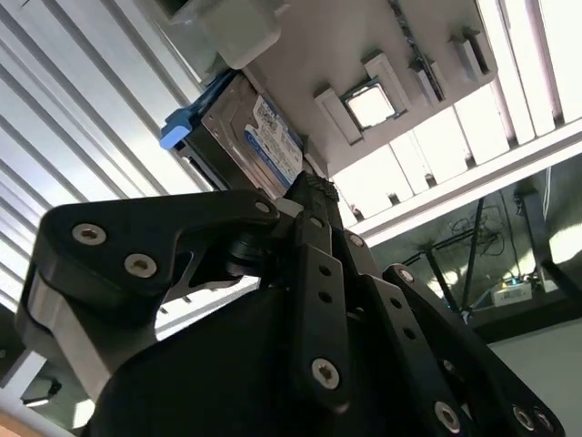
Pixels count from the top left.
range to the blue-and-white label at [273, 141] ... 25.2 cm.
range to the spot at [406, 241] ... 140.9 cm.
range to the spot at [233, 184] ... 19.2 cm.
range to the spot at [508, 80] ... 30.6 cm.
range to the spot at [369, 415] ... 6.8 cm.
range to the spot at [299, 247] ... 10.0 cm.
